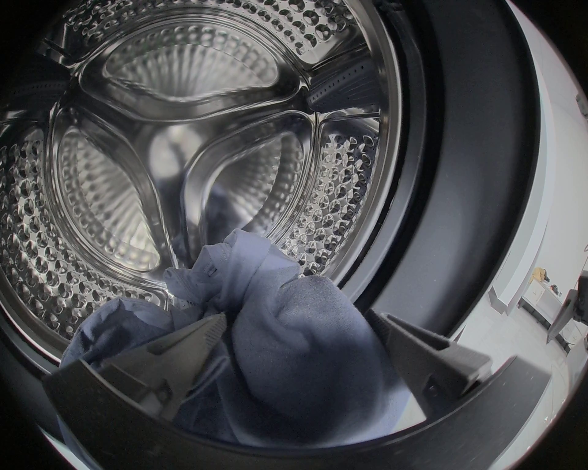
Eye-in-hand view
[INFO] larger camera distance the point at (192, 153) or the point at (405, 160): point at (192, 153)
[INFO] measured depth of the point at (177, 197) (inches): 8.2
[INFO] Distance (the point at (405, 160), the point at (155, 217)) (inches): 12.1
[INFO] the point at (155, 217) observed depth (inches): 7.9
